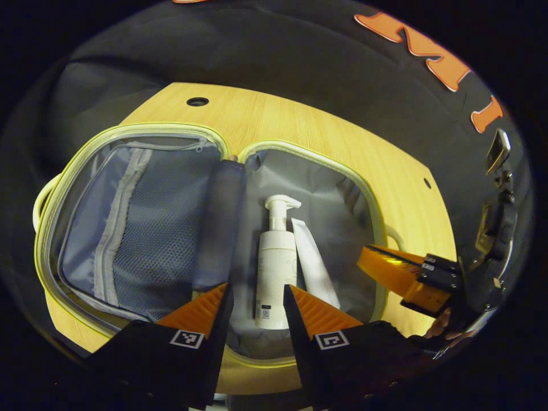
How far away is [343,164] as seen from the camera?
0.27 m

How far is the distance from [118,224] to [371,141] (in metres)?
0.69

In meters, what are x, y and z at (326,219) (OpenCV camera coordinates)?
(0.087, 0.026, 0.292)

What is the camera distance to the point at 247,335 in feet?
0.54

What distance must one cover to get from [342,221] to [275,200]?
0.406ft

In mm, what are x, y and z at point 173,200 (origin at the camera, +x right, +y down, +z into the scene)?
(-118, -8, 193)

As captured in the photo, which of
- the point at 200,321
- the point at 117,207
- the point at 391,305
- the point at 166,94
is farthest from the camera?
the point at 166,94

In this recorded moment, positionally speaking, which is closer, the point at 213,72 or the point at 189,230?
the point at 189,230

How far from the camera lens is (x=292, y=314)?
9.8 cm

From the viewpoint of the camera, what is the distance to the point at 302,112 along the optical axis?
464 mm

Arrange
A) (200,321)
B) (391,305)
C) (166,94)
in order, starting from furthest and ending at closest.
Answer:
(166,94)
(391,305)
(200,321)

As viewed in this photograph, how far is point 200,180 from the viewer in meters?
0.21

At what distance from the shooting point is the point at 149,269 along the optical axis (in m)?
0.15

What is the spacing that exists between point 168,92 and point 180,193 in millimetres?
438

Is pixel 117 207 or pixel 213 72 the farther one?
pixel 213 72

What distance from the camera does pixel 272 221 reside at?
236 mm

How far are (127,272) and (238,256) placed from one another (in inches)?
5.34

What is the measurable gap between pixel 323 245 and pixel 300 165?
0.14 m

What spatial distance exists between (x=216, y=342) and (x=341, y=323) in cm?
7.0

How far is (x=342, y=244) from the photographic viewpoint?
0.881 ft

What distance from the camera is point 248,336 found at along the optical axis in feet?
0.53

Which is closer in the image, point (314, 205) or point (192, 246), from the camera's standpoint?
point (192, 246)

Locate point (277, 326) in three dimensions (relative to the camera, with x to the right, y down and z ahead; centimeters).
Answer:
(0.7, 14.8, 15.7)
